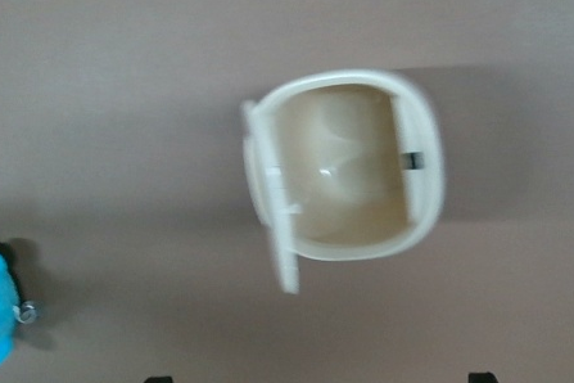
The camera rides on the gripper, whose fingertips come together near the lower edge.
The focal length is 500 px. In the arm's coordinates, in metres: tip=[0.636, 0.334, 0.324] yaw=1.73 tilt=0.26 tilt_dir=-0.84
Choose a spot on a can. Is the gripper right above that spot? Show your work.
Can: at (419, 165)
Where the gripper would land: (423, 165)
Error right in the picture ≈ 0.009 m
Error up in the picture ≈ 0.027 m
Picture right, in the arm's axes = (cos(yaw), sin(yaw)) = (cos(1.73), sin(1.73)) = (-0.159, 0.987)
Picture up, in the arm's axes = (-sin(yaw), cos(yaw)) = (-0.987, -0.159)
Move = error right * picture right + error up * picture up = 0.009 * (-0.159, 0.987) + 0.027 * (-0.987, -0.159) = (-0.028, 0.005) m
Target = tip + move = (0.636, 0.334) + (-0.028, 0.005) = (0.608, 0.339) m
Length of the move = sqrt((-0.028)^2 + 0.005^2) = 0.028 m
Lined up (within 0.02 m)? 0.028 >= 0.02, so no
